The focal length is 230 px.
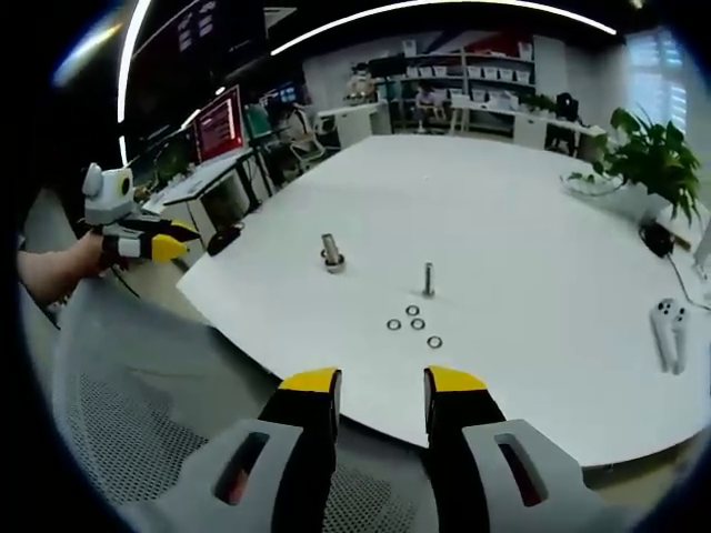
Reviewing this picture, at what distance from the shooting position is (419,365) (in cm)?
25.6

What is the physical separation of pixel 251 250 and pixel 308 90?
6.462 m

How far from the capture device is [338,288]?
0.370 m

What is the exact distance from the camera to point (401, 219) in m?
0.488

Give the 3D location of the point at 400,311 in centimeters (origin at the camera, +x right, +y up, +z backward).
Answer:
(3.6, -6.2, -32.0)

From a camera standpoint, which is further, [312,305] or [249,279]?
[249,279]

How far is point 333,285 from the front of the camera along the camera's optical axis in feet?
1.236

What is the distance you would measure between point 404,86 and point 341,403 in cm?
592.0

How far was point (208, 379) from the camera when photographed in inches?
10.30

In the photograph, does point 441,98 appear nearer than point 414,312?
No

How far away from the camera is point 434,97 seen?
3.471 m

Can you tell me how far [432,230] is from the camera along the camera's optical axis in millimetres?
443

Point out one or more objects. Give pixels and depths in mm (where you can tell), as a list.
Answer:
- thick stud (330, 252): 382 mm
- grey mesh chair (133, 411)
- potted plant (656, 166)

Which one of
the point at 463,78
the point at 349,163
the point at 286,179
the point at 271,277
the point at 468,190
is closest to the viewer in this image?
the point at 271,277

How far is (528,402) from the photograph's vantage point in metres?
0.190

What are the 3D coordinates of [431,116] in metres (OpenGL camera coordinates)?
(1.061, 2.781, -3.628)

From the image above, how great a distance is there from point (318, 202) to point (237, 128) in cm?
40.9

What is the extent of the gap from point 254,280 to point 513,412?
1.544 feet
